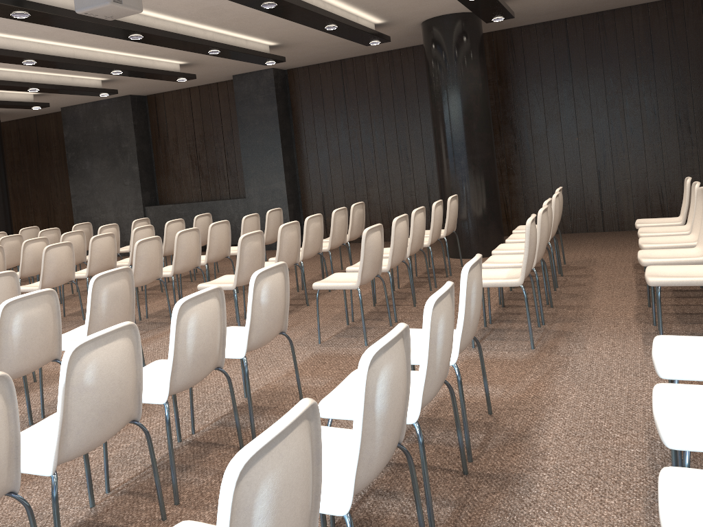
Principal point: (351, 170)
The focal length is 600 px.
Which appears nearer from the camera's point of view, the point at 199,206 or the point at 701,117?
the point at 701,117

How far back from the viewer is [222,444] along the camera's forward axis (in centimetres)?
320

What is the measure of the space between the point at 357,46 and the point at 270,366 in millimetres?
5914

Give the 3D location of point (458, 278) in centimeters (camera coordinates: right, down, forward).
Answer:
(119, 120, 664)

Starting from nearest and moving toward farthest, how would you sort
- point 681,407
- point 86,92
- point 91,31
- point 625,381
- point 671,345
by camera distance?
point 681,407 < point 671,345 < point 625,381 < point 91,31 < point 86,92

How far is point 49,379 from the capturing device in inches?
182

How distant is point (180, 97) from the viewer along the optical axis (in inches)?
460

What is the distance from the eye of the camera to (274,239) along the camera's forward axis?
8.05 m

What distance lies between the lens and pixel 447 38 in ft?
25.3

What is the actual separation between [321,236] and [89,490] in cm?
406

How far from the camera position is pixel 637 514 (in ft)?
7.40

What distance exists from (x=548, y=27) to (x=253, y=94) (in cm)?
497

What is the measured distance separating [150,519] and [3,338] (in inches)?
51.9

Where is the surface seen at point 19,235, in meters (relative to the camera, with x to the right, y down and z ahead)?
(-4.72, 0.93, 8.55)

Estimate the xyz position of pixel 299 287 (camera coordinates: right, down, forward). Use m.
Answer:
(-0.61, 1.38, 7.09)

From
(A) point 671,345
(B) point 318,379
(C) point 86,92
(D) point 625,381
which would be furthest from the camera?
(C) point 86,92

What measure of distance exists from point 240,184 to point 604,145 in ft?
20.7

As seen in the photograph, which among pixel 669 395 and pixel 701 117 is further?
pixel 701 117

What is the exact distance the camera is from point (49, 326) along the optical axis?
3.43 metres

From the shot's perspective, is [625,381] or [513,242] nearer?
[625,381]

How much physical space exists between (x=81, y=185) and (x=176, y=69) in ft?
15.8

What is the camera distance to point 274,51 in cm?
895

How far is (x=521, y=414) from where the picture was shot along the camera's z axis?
10.4 feet
